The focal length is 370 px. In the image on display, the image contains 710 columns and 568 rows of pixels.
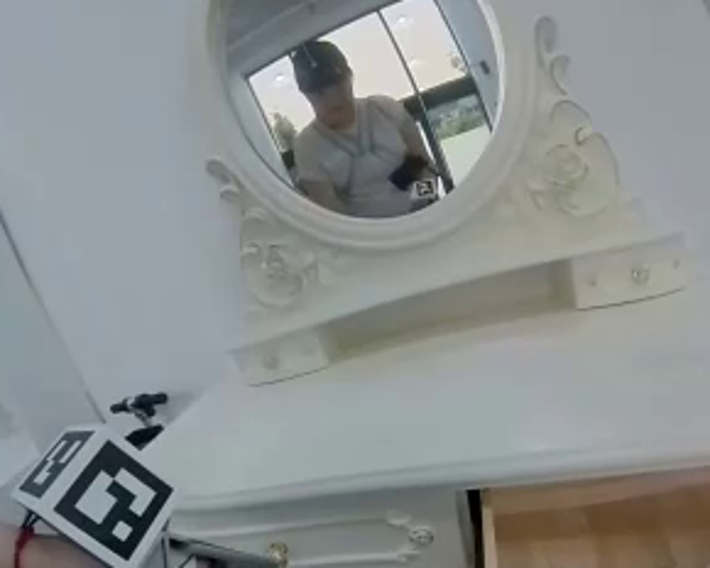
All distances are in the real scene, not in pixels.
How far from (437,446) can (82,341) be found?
40.41 inches

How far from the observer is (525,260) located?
20.10 inches

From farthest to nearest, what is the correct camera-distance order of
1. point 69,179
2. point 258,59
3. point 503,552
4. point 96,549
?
1. point 69,179
2. point 258,59
3. point 503,552
4. point 96,549

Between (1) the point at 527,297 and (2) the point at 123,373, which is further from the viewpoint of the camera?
(2) the point at 123,373

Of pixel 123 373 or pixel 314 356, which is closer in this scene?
pixel 314 356

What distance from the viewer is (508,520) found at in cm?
34.4

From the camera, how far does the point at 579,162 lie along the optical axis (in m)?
0.567

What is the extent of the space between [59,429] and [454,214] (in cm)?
113.0

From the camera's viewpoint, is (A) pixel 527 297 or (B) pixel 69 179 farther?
(B) pixel 69 179

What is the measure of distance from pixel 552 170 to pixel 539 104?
101mm

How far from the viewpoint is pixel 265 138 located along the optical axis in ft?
2.257

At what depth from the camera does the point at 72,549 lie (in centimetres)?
12.3

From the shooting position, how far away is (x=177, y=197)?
0.734 m

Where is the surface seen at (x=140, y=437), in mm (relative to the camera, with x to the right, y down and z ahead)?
(-493, 336, 704)

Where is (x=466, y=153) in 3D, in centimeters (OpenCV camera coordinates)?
(18.5, -21.9, 63.6)

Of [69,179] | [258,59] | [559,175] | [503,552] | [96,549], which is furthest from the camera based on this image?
[69,179]

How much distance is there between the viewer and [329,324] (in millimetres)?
615

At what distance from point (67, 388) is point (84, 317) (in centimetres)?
24.6

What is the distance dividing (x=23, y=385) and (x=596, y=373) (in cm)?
123.1

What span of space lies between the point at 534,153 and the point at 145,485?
25.84 inches

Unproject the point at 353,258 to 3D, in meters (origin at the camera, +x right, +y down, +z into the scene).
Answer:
(-0.002, -0.045, 0.668)

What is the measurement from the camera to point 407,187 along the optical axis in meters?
0.662

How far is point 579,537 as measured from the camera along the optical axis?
29.6cm
